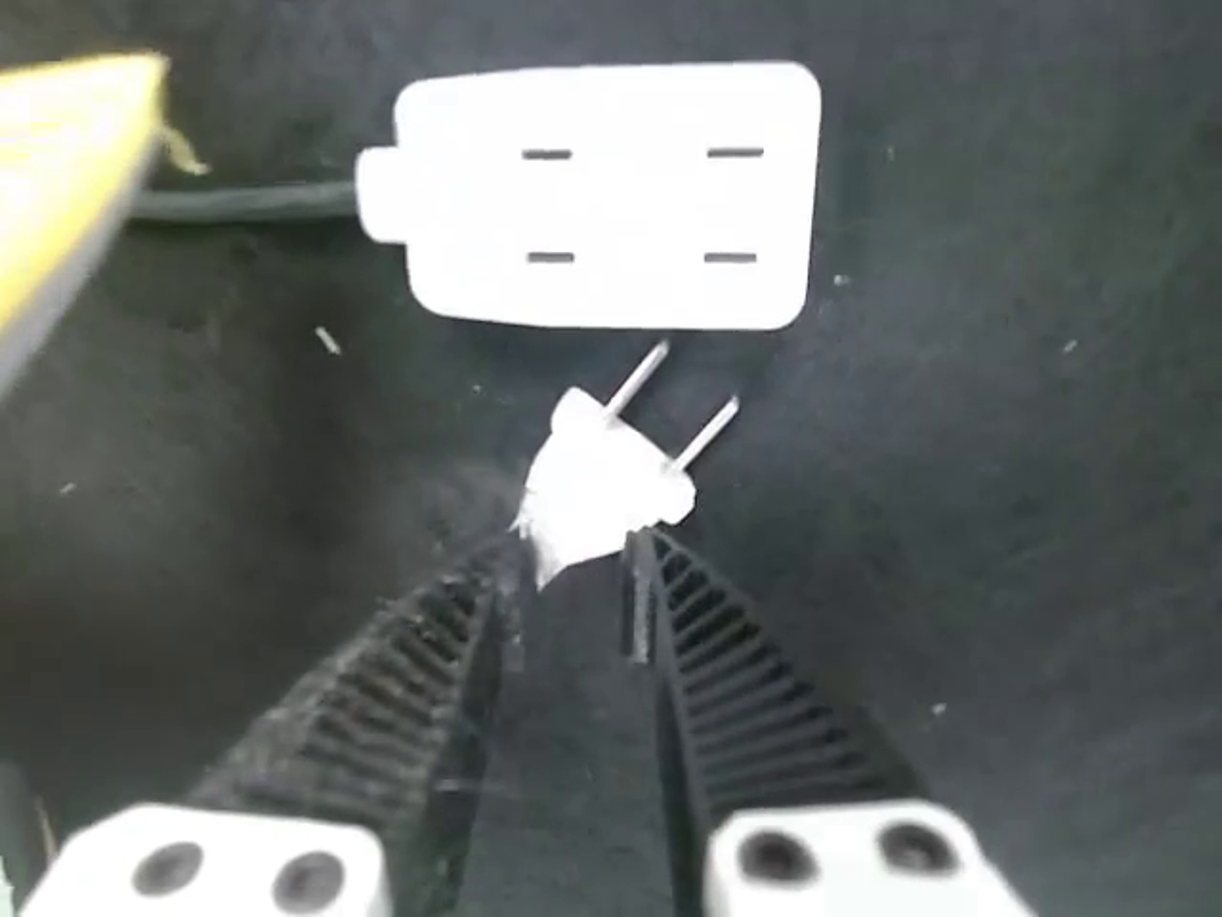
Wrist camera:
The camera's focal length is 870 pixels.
Prompt: How broad is the white outlet block near column 611, row 190 (cm)? Just the number.
Response: 3.0

Prompt: how long the white outlet block near column 611, row 190 in real life
Report lengths in cm. Just the number.
Response: 5.7

Prompt: From where this photo was taken, how far away is the white outlet block near column 611, row 190 (cm)? Just the number.
Response: 10.5

